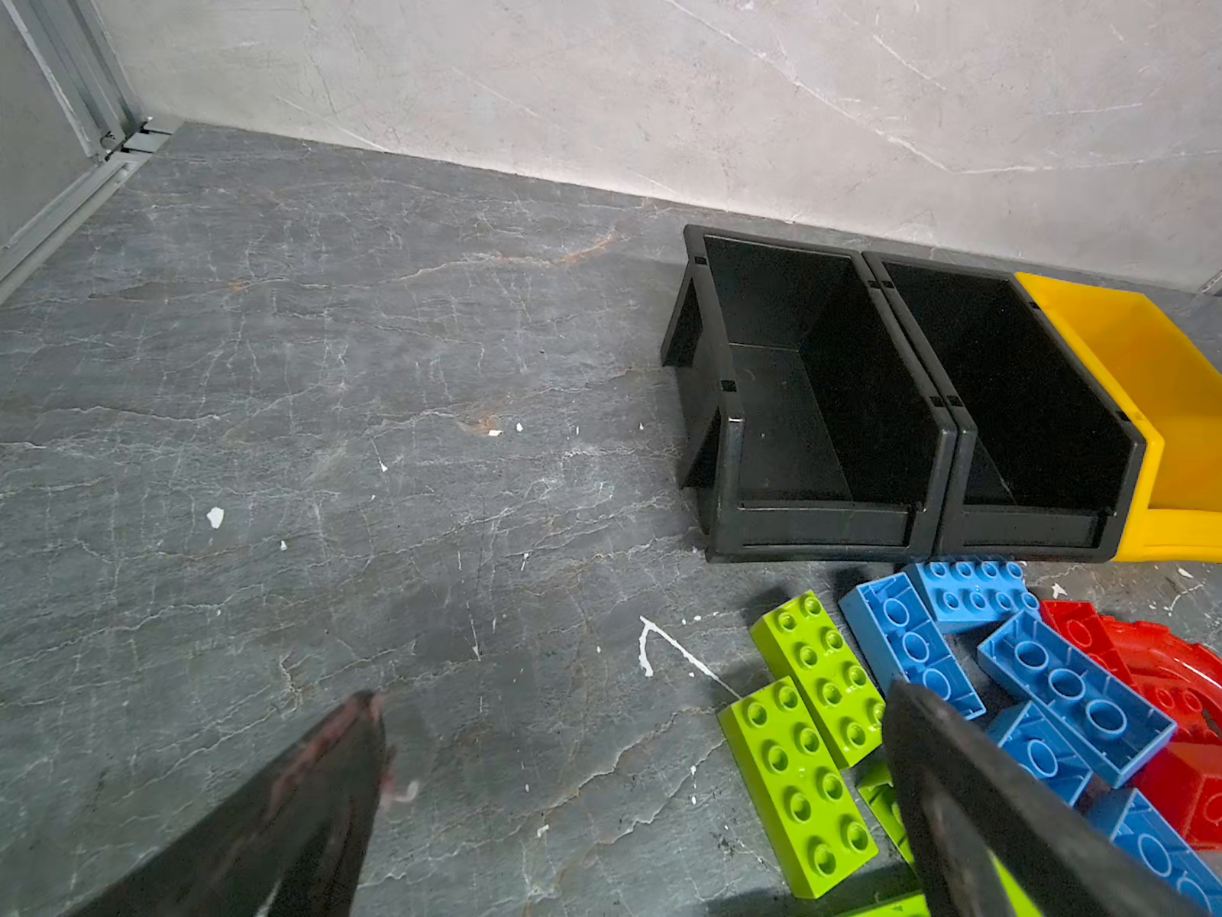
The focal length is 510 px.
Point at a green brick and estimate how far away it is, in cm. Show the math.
Location: (812, 819)
Edge pixels: (757, 809), (837, 769)
Apparent span = sqrt((837 - 757)^2 + (809 - 769)^2) = 89 px
Physical span ≈ 3.5 cm
Depth = focal length * physical span / apparent span = 510 * 3.5 / 89 = 20.1 cm
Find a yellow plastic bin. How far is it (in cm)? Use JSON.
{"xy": [1219, 469], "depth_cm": 33.2}
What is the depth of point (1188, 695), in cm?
26.8
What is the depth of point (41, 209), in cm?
37.5
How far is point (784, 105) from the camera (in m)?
0.462
